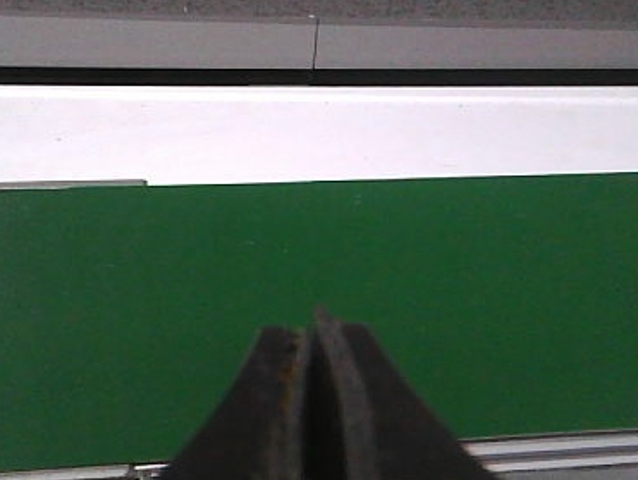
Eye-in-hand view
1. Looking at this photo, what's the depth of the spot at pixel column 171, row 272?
From the lens, the spot at pixel column 171, row 272 is about 37.6cm away.
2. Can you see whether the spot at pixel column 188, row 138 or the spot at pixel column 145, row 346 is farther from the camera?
Given the spot at pixel column 188, row 138 and the spot at pixel column 145, row 346, the farther one from the lens is the spot at pixel column 188, row 138.
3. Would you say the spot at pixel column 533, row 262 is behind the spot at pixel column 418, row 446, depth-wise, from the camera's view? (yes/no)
Yes.
